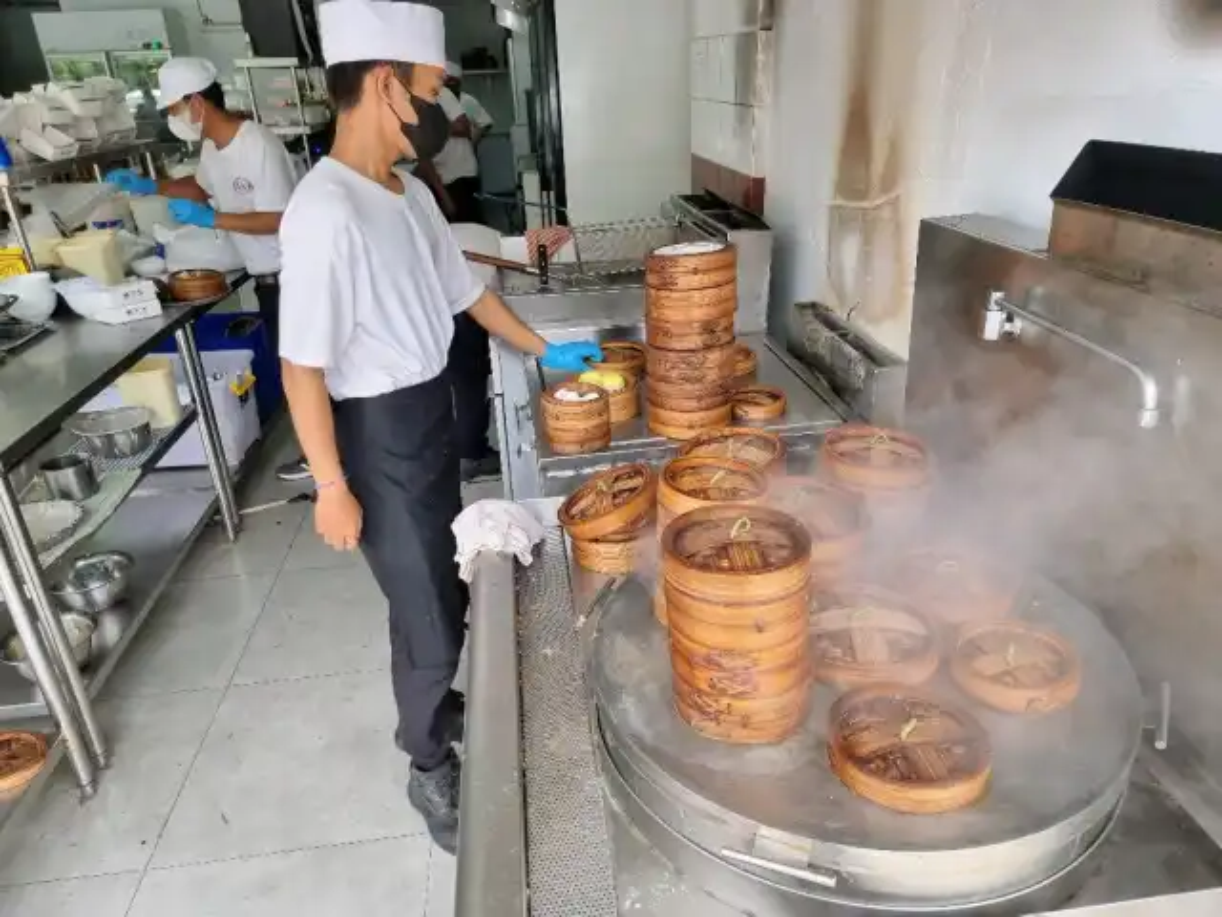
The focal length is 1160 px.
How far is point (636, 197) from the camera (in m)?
4.474
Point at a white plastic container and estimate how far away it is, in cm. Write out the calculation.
Pixel: (222, 402)
Endpoints: (83, 409), (252, 400)
Size in the image = √((252 - 83)² + (409 - 400)²) = 169 px
Physical size ≈ 59.4 cm
Depth = focal length · physical size / size in the image = 1160 · 59.4 / 169 = 407.7 cm
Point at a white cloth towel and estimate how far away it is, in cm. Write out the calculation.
Pixel: (495, 533)
Endpoints: (459, 541), (539, 524)
Size in the image = √((539 - 459)² + (541 - 524)²) = 82 px
Physical size ≈ 13.2 cm
Depth = focal length · physical size / size in the image = 1160 · 13.2 / 82 = 186.7 cm
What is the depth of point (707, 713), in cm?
140.4
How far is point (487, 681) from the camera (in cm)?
161.0
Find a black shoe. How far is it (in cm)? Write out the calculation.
Pixel: (438, 801)
Endpoints: (434, 768), (447, 853)
Size in the image = √((447 - 434)² + (853 - 768)²) = 86 px
Physical size ≈ 17.4 cm
Depth = focal length · physical size / size in the image = 1160 · 17.4 / 86 = 234.7 cm
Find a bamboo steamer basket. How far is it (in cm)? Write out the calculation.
Pixel: (907, 749)
Endpoints: (829, 723), (988, 778)
Size in the image = √((988 - 829)² + (778 - 723)²) = 168 px
Physical size ≈ 19.7 cm
Depth = focal length · physical size / size in the image = 1160 · 19.7 / 168 = 136.0 cm
